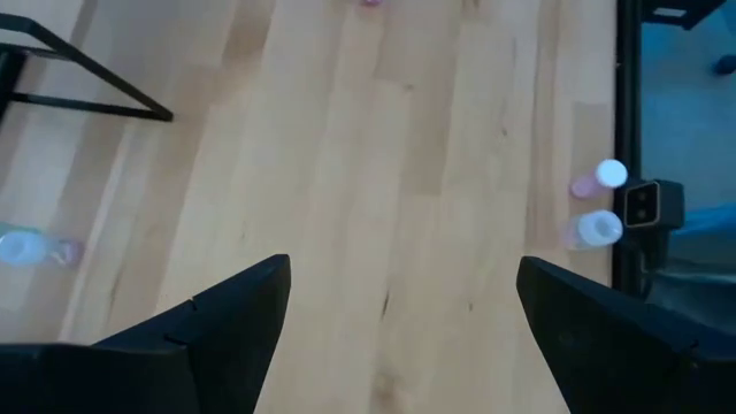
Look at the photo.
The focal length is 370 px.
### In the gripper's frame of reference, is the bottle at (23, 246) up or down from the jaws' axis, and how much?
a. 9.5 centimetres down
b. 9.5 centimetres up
a. 9.5 centimetres down

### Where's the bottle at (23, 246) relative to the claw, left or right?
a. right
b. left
b. left

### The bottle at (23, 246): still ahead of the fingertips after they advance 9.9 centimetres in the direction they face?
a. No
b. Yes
b. Yes

